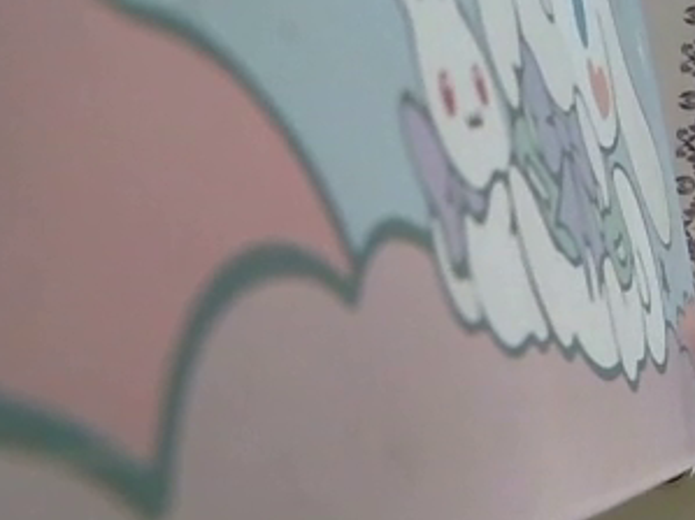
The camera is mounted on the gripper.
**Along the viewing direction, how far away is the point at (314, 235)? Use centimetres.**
6.3

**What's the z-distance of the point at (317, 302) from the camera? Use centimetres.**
6.2

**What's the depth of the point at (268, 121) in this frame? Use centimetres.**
6.1

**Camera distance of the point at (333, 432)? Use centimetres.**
6.1

